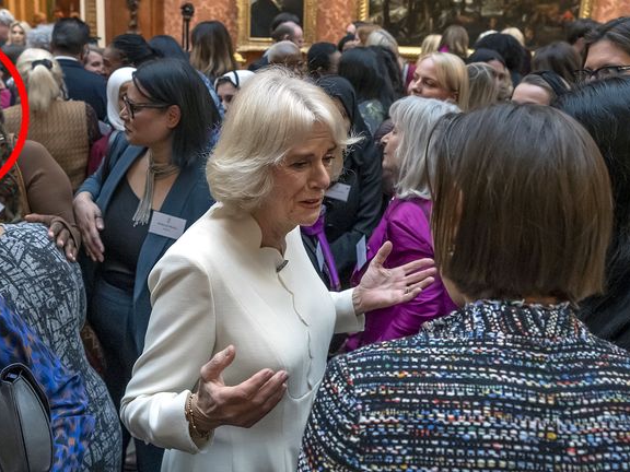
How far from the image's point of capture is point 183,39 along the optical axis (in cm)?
1241

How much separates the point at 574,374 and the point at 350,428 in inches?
12.7

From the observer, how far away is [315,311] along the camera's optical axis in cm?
203

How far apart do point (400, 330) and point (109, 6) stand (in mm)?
11913

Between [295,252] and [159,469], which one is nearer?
[295,252]

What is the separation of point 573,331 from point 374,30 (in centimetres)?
707

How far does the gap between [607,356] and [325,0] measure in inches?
520

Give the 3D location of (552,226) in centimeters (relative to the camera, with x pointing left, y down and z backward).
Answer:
(-35, -1, -106)

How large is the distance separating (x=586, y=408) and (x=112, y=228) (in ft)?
7.63

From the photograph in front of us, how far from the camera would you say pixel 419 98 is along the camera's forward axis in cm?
320

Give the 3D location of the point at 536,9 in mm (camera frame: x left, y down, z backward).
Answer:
(-4014, -4113, -13214)

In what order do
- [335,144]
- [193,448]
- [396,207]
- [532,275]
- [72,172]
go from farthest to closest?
[72,172] > [396,207] > [335,144] > [193,448] > [532,275]

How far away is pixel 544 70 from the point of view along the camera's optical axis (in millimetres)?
4897

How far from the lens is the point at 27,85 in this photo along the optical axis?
454 centimetres

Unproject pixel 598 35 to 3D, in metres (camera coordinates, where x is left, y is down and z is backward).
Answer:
(-1.03, -0.73, -2.64)

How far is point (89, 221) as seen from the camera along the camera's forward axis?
2.93 m

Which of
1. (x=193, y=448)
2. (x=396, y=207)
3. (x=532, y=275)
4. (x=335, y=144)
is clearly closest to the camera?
(x=532, y=275)

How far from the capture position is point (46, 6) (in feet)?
43.5

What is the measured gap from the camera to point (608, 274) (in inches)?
63.1

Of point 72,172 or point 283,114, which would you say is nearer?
point 283,114

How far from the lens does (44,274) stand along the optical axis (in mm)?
2097

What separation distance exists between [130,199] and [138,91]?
0.44 m

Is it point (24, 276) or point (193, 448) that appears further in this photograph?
point (24, 276)
